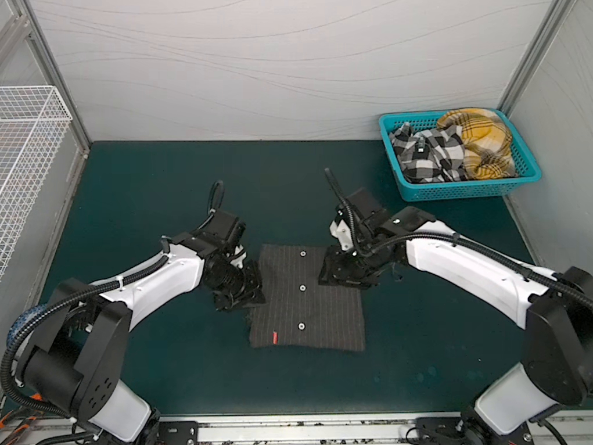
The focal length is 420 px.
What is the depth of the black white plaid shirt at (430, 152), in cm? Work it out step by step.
True size ≈ 18.1 cm
Edge pixels: (395, 152), (466, 152)
Size in the image = 466 - 395 = 71 px
Distance from the camera = focal length * true size / size in the image = 420 * 18.1 / 71 = 107.1 cm
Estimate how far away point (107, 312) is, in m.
0.460
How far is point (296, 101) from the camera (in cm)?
117.1
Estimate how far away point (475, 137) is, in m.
1.106
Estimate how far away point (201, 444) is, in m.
0.761
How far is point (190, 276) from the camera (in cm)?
61.8
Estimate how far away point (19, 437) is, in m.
0.753
